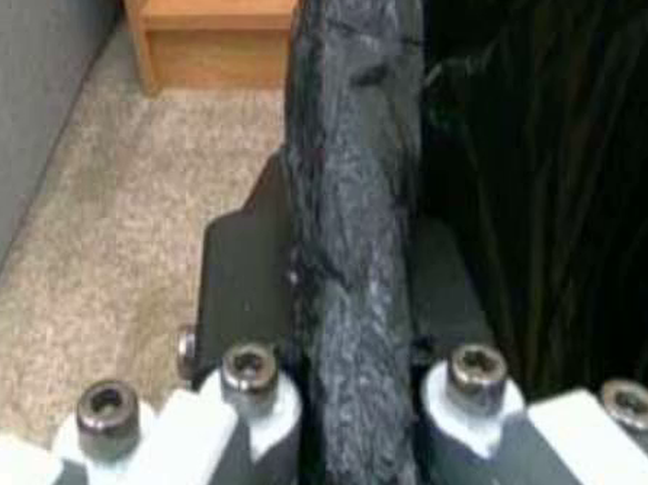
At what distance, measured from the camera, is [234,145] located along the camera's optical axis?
0.632 meters

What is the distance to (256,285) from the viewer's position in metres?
0.109

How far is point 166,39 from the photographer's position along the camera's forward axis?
0.667 metres

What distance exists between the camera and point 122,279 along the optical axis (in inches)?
21.61

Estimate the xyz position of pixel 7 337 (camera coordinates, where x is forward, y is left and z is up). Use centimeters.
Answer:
(51.8, 23.9, -5.4)

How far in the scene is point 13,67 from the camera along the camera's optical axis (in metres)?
0.561

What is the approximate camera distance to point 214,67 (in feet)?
2.210

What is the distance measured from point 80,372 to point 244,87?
276mm

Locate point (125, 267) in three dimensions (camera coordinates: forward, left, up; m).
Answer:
(0.555, 0.158, -0.015)

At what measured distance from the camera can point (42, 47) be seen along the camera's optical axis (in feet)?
1.985

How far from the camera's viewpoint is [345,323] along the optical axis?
0.095 meters

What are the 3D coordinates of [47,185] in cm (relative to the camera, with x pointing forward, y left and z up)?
(61.7, 24.9, 3.8)

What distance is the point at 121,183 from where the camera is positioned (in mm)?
615
